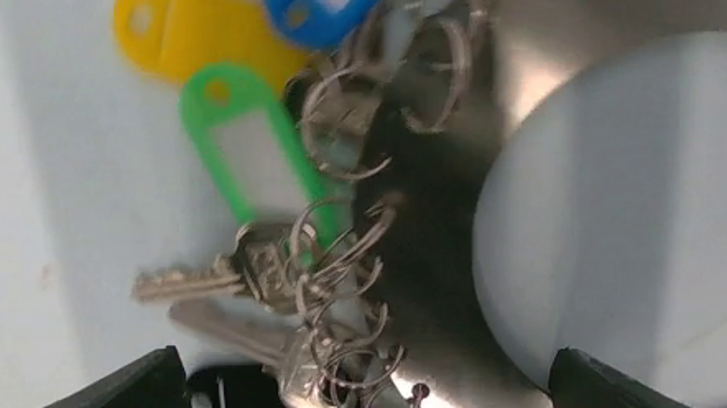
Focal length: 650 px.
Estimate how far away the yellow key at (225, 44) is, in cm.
16.7
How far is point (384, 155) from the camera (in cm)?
15.5
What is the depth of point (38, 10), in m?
0.165
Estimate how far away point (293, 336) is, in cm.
17.2
